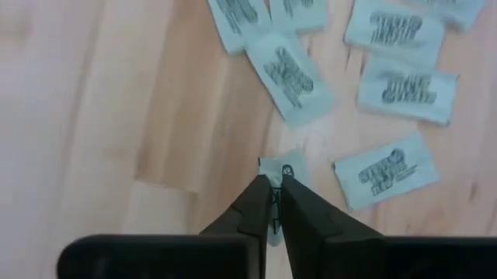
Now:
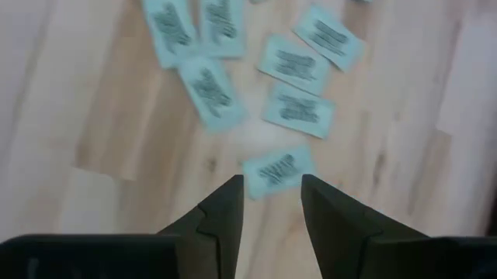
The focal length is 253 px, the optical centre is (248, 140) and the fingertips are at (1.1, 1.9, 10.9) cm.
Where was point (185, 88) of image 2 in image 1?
[257, 74]
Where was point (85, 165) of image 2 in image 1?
[147, 178]
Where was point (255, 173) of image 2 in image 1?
[354, 177]
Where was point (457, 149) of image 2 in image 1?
out of view
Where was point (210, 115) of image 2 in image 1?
[289, 106]
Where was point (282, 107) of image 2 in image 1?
[382, 87]
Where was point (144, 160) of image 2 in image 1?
[214, 167]
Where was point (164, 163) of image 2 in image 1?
[237, 171]
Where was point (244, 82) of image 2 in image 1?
[329, 60]
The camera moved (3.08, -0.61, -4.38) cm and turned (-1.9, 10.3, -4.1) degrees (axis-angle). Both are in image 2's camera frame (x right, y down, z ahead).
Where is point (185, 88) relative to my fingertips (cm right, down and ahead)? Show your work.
Same point in image 1: (257, 74)
Lens distortion: small
With the camera's turn undone = (257, 74) rotated by (1.9, -10.3, 4.1) degrees = (216, 64)
Disparity in x = 216 - 185 = 31 px
Pixels from centre = 216 - 248 = -32 px
Depth = (focal length * move right - pixels from centre * move ahead) / disparity = (253 * 3.08 - (-32) * (-4.38)) / 31 = (779.24 - 140.16) / 31 = 639.08 / 31 = 20.6 cm
Right of the camera = (x - centre x) * depth / focal length = (185 - 248) * 20.6 / 253 = -5.1 cm
Down from the camera = (y - centre y) * depth / focal length = (88 - 140) * 20.6 / 253 = -4.2 cm
From the fingertips = (right, down, depth) - fingertips = (-5.1, -4.2, 20.6) - (1.1, 1.9, 10.9) = (-6.2, -6.1, 9.7) cm
Is that point where the fingertips would close? no
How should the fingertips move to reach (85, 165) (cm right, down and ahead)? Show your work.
Same point in image 1: (147, 178)
Lens distortion: small
With the camera's turn undone = (147, 178) rotated by (1.9, -10.3, 4.1) degrees = (88, 163)
Disparity in x = 88 - 85 = 3 px, too small to triangulate
Estimated depth ~ 19.2 cm
Right of the camera = (x - centre x) * depth / focal length = (85 - 248) * 19.2 / 253 = -12.4 cm
Down from the camera = (y - centre y) * depth / focal length = (165 - 140) * 19.2 / 253 = 1.9 cm
From the fingertips = (right, down, depth) - fingertips = (-12.4, 1.9, 19.2) - (1.1, 1.9, 10.9) = (-13.5, 0.0, 8.3) cm
Is that point where the fingertips would close? no
